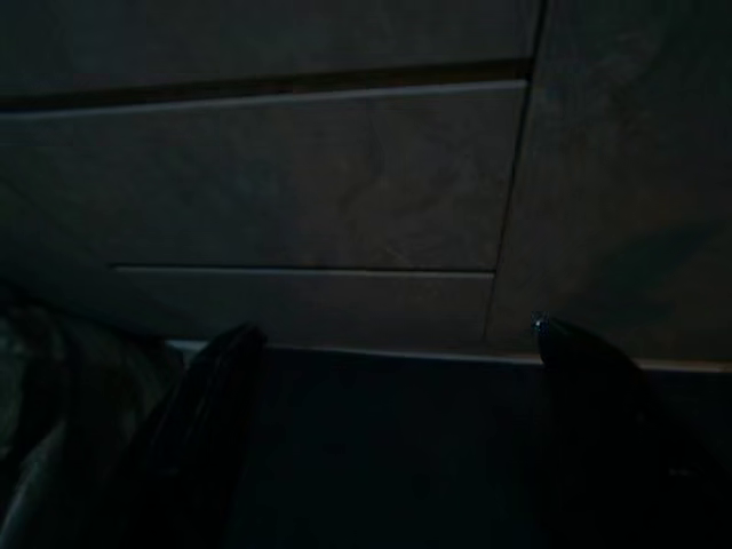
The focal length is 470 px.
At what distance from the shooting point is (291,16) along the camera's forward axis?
9.11 inches

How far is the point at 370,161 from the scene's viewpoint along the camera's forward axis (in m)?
0.317

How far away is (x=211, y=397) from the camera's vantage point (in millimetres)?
76

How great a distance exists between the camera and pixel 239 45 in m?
0.248

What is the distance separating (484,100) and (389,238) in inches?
6.10

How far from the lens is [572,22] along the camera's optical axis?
22.3 cm

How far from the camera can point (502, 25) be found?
0.747ft

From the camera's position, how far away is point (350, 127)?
11.51 inches

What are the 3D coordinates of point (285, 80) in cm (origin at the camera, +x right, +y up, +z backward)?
(-4.9, 11.0, -26.7)

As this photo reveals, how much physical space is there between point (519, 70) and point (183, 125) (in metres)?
0.211

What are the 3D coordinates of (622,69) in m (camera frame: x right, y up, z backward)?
(0.133, 0.106, -0.242)

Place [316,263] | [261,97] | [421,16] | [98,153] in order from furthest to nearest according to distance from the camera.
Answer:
[316,263], [98,153], [261,97], [421,16]

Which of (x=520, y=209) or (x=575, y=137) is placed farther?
(x=520, y=209)

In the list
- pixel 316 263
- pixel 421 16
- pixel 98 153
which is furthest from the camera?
pixel 316 263

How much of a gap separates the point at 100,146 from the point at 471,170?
26.2cm

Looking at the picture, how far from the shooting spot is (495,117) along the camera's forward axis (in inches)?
10.84

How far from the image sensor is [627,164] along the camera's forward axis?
11.68 inches

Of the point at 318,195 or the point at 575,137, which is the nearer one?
the point at 575,137

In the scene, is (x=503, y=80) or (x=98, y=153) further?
(x=98, y=153)

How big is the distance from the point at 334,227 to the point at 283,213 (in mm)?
43

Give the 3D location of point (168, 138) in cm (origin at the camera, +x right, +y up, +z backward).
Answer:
(-13.8, 9.1, -31.7)

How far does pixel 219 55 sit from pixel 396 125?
0.355 feet

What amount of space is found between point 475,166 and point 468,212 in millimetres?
50
